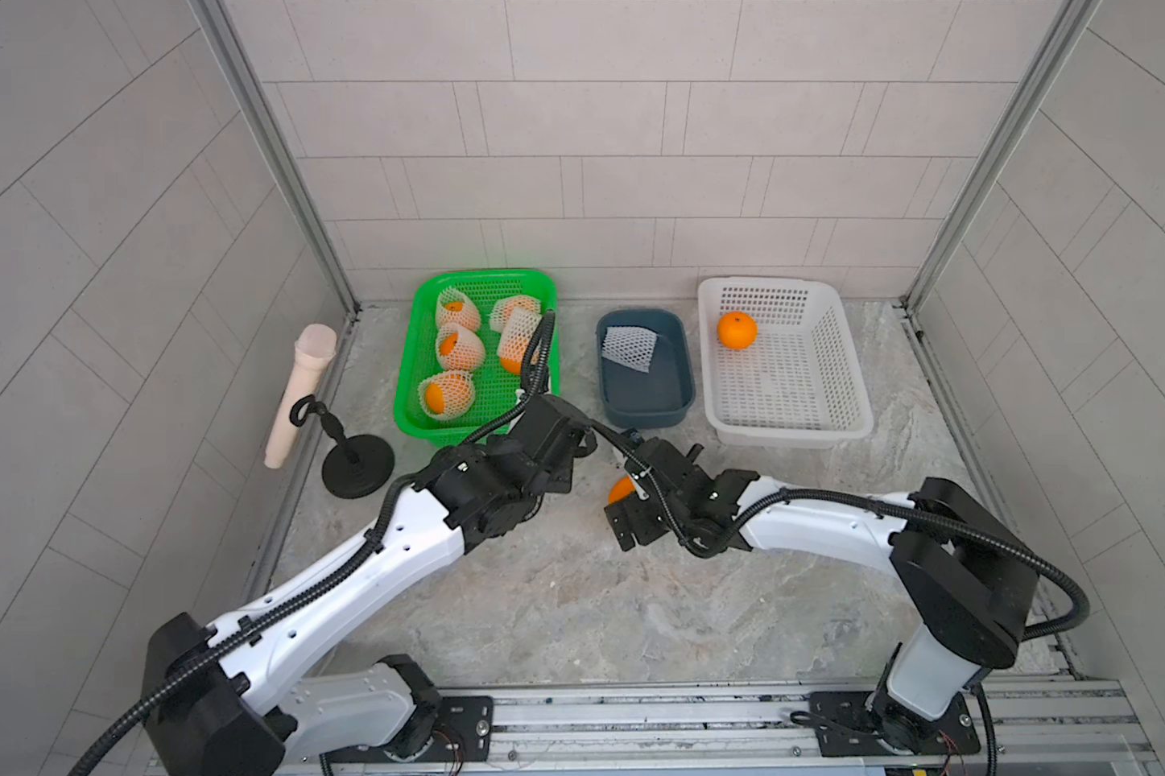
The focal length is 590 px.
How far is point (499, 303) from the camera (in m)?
1.14
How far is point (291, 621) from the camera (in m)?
0.42
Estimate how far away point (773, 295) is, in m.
1.14
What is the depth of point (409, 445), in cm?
100.4
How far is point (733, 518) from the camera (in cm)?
60.9
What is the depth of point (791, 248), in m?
1.18
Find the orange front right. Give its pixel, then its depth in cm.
(737, 330), 112.2 cm
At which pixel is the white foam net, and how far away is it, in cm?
(631, 346), 108.8 cm
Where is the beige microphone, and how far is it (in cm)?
(315, 344), 76.3 cm
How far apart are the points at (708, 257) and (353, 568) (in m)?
0.92
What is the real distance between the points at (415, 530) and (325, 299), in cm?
84.4
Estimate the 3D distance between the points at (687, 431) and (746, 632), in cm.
33.0
